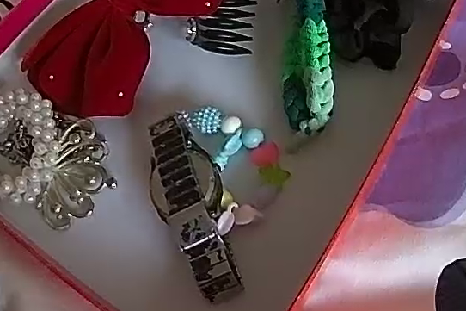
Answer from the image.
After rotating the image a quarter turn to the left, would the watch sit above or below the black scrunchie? below
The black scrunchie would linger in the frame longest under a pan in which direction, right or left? right
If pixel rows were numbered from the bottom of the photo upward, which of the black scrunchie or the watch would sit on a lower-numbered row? the watch
